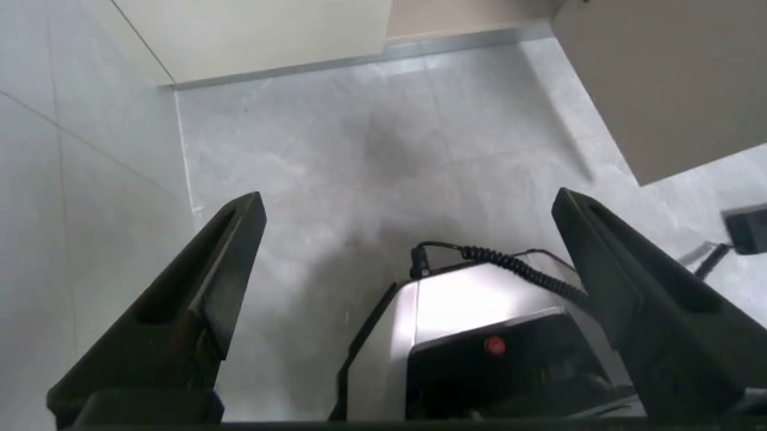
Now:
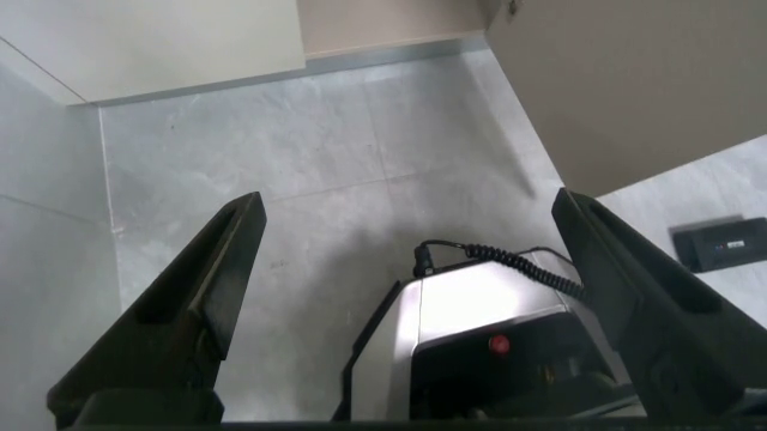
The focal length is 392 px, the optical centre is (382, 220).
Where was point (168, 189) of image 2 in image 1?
[243, 170]
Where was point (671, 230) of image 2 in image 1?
[724, 213]
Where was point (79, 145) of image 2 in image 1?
[165, 125]
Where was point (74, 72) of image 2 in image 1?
[176, 51]
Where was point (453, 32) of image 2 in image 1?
[518, 21]
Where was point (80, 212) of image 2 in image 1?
[169, 190]
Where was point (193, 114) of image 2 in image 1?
[265, 98]
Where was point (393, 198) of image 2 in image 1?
[460, 180]
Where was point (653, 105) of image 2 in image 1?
[747, 83]
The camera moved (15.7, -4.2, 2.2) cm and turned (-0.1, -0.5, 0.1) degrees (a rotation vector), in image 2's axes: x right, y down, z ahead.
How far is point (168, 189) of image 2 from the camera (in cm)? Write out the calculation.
Match in image 1: (243, 170)
Lens distortion: small
With the camera's turn undone = (243, 170) rotated by (0.1, 0.5, -0.1) degrees = (247, 170)
Disparity in x = 247 - 168 = 79 px
Pixels from centre = 247 - 382 = -135 px
Depth = (focal length * move right - pixels from centre * move ahead) / disparity = (392 * 15.7 - (-135) * 2.2) / 79 = (6154.4 - (-297)) / 79 = 6451.4 / 79 = 81.7 cm
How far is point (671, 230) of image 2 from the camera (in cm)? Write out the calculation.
Match in image 1: (724, 213)
Lens distortion: small
With the camera's turn undone = (724, 213) rotated by (0.1, 0.5, -0.1) degrees = (730, 212)
Disparity in x = 730 - 671 = 59 px
Pixels from centre = 730 - 382 = 348 px
Depth = (focal length * move right - pixels from centre * move ahead) / disparity = (392 * 15.7 - 348 * 2.2) / 59 = (6154.4 - 765.6) / 59 = 5388.8 / 59 = 91.3 cm
